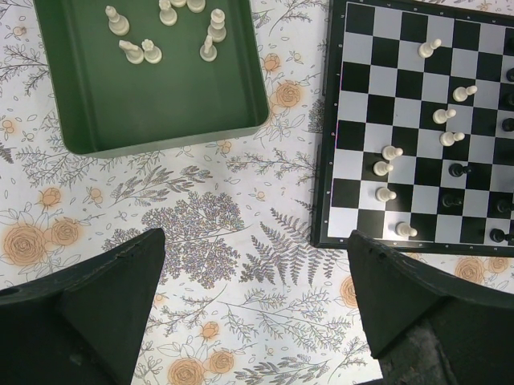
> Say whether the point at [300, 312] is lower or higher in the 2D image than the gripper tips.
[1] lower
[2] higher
1
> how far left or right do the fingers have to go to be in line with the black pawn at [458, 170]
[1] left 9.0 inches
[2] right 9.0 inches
2
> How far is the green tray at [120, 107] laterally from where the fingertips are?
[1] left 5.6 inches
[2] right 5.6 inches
1
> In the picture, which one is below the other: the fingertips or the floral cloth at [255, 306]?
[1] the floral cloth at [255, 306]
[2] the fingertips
1
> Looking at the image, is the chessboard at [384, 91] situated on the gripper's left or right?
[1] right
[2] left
1
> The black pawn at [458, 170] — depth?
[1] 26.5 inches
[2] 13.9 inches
2
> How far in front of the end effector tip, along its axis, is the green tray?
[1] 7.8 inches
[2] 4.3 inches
1
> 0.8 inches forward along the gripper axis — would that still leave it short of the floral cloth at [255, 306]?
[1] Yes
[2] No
1
